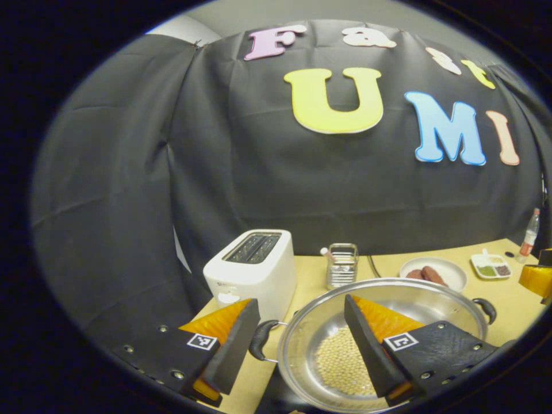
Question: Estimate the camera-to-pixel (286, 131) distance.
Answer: Measured from the camera, pixel (286, 131) is 0.564 metres away.

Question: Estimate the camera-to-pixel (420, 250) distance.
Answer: Measured from the camera, pixel (420, 250) is 0.534 metres away.

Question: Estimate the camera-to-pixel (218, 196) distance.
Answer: Measured from the camera, pixel (218, 196) is 0.687 metres away.

